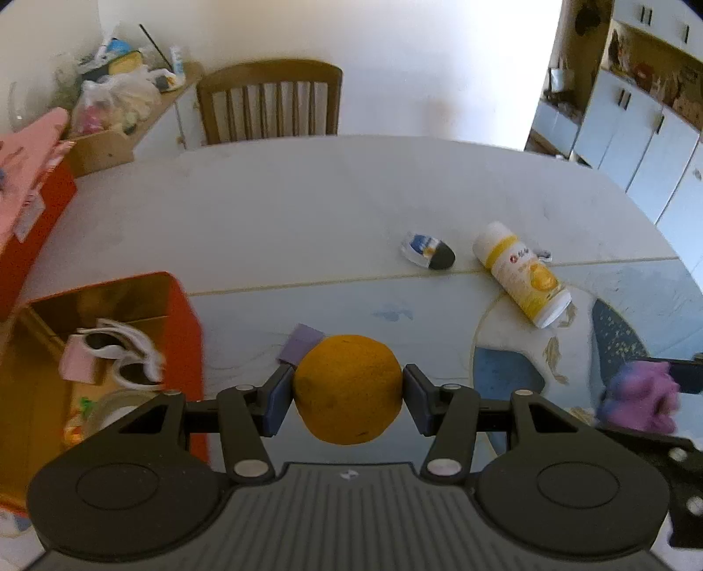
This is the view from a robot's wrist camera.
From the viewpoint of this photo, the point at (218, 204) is 36.7 cm away.
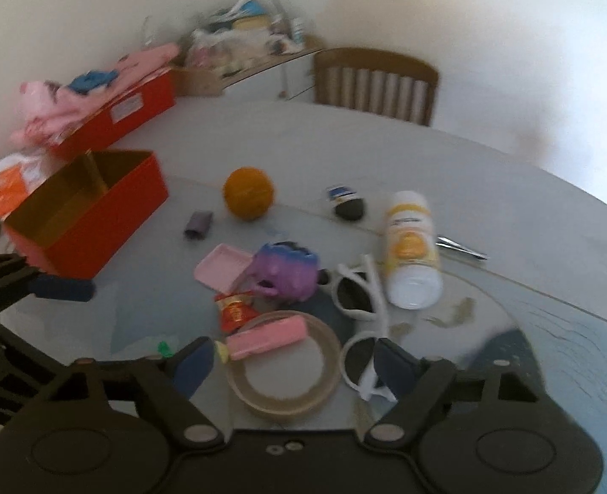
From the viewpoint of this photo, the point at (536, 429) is 4.5 cm away.
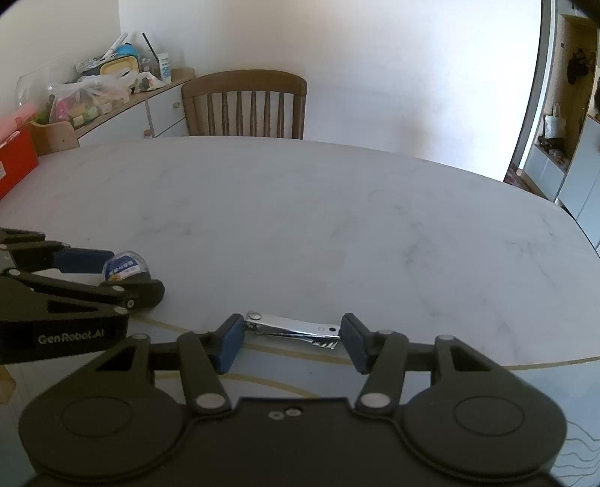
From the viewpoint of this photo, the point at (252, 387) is 13.8 cm away.
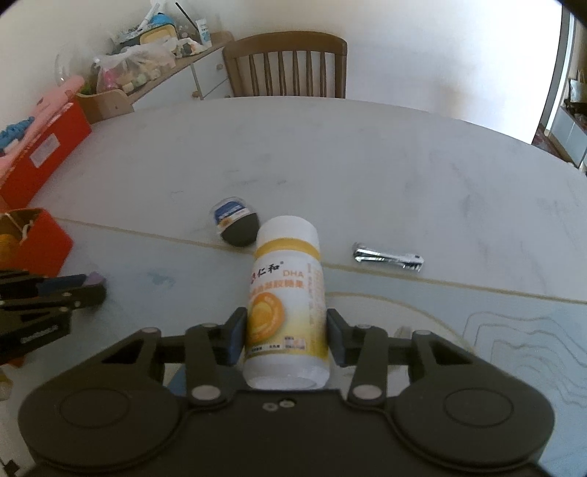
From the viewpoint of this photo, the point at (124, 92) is 46.5 cm away.
